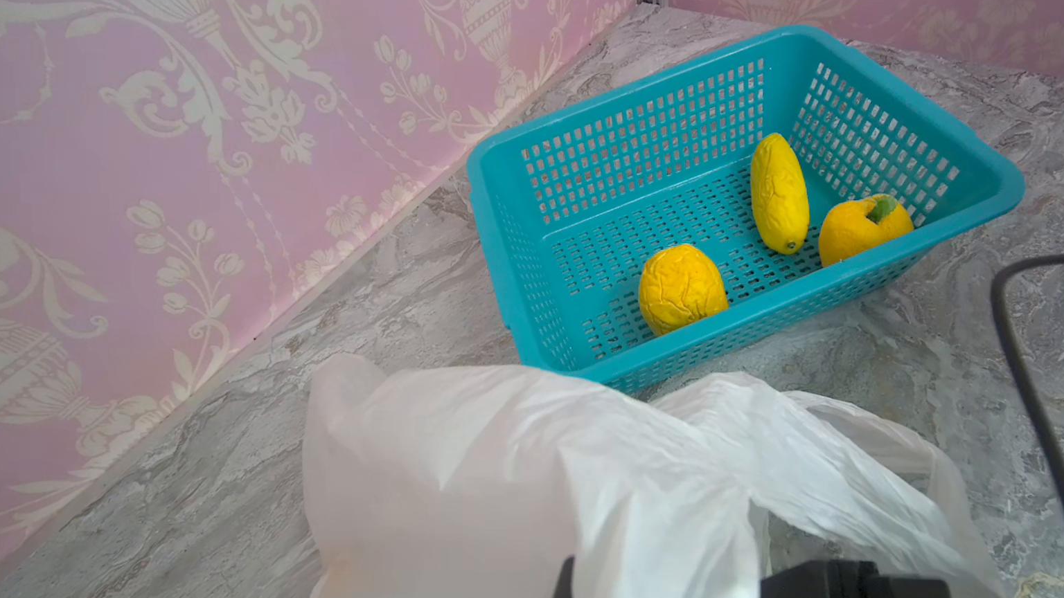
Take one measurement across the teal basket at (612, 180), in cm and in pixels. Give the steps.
Physical size: about 35.4 cm
Opposite edges: (495, 290), (948, 113)
Size in the image = sqrt((948 - 495)^2 + (290 - 113)^2) = 486 px
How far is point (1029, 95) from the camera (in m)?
0.496
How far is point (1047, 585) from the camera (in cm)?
27.5
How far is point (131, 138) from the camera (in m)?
0.369
